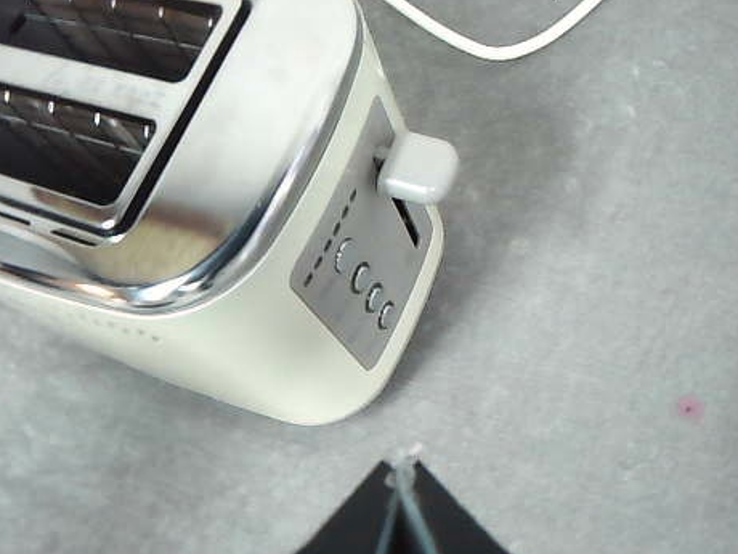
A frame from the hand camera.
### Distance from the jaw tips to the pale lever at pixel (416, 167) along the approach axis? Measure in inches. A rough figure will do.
Roughly 7 inches

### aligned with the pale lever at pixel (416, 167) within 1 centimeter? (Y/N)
N

